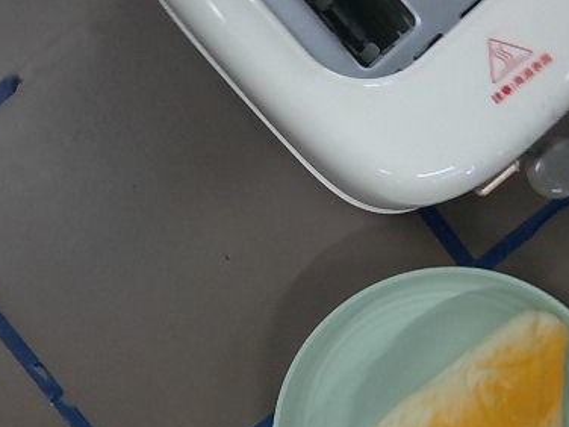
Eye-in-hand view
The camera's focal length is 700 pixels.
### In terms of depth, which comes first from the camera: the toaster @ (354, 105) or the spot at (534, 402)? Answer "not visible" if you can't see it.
toaster @ (354, 105)

